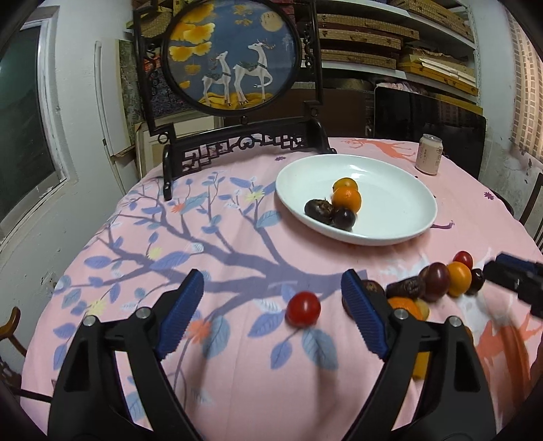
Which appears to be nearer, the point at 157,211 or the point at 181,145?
the point at 157,211

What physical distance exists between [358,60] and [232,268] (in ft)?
4.108

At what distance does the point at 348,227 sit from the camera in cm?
23.6

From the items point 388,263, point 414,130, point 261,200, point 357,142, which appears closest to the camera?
point 388,263

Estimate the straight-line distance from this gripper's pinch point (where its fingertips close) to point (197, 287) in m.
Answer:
0.048

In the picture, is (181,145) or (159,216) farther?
(181,145)

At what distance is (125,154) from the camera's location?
1127 mm

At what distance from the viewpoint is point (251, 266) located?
0.735ft

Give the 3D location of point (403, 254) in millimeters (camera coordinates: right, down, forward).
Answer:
(162, 49, 217)

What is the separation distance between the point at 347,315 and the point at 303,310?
0.157 ft

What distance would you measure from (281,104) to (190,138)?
0.835 metres

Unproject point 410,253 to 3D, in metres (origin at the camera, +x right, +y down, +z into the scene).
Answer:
(0.173, 0.049, 0.216)

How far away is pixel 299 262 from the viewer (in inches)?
8.87

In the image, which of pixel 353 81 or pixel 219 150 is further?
pixel 353 81

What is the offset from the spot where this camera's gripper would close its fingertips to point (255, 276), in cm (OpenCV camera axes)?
(-1.7, 3.0, 8.2)

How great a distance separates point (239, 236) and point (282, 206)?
8.2cm

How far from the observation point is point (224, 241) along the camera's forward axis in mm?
261

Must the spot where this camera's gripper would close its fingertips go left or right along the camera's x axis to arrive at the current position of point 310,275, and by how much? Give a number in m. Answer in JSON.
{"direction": "right", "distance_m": 0.041}

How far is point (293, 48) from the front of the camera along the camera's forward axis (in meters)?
0.365

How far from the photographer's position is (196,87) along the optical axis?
0.340 meters

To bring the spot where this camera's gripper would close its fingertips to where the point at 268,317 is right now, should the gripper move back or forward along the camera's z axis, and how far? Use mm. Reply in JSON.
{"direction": "forward", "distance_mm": 43}

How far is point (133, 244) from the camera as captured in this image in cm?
26.8

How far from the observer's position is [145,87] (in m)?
0.300

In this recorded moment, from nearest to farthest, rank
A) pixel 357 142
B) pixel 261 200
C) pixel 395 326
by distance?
pixel 395 326 → pixel 261 200 → pixel 357 142

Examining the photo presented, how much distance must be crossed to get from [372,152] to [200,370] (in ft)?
1.920

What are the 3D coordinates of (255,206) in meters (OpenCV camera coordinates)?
(-0.025, -0.013, 0.316)

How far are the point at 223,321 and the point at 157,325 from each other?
0.117 m
